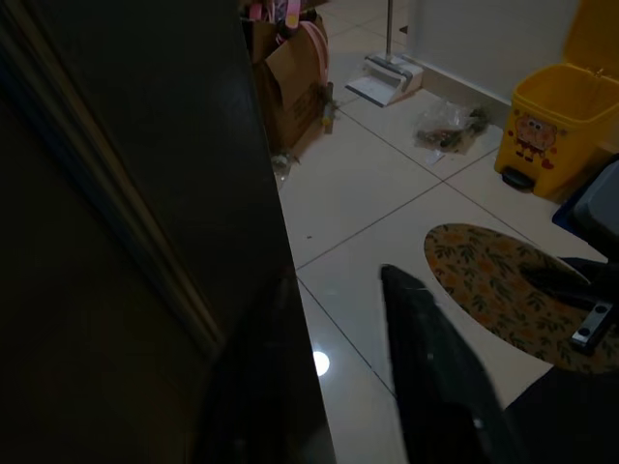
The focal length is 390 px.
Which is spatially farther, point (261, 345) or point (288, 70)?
point (288, 70)

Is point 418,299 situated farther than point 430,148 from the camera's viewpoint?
No

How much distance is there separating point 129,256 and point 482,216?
0.934 meters

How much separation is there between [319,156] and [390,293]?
987 millimetres

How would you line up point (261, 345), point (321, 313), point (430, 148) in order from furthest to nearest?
point (430, 148)
point (321, 313)
point (261, 345)

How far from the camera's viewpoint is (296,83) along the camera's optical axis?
95.7 centimetres

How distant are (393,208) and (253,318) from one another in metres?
0.877

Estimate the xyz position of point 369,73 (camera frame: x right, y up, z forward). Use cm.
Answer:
(19.9, 52.0, 124.0)

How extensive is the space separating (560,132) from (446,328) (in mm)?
937

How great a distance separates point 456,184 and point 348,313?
17.94 inches

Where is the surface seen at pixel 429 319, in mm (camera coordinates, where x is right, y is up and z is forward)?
(25, -18, 80)

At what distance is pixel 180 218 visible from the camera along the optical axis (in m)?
0.095

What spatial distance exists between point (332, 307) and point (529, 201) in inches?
21.71

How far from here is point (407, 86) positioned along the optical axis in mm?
1175

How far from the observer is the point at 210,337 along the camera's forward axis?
0.400ft

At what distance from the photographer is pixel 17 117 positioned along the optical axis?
0.073m

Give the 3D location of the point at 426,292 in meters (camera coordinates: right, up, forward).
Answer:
(0.027, -0.014, 0.089)

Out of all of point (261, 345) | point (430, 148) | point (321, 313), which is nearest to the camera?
point (261, 345)

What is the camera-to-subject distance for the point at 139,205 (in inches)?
3.43

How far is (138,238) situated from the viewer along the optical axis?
0.091 m

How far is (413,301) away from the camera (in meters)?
0.086

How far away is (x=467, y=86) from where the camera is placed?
3.591 ft

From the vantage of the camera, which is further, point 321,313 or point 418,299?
point 321,313
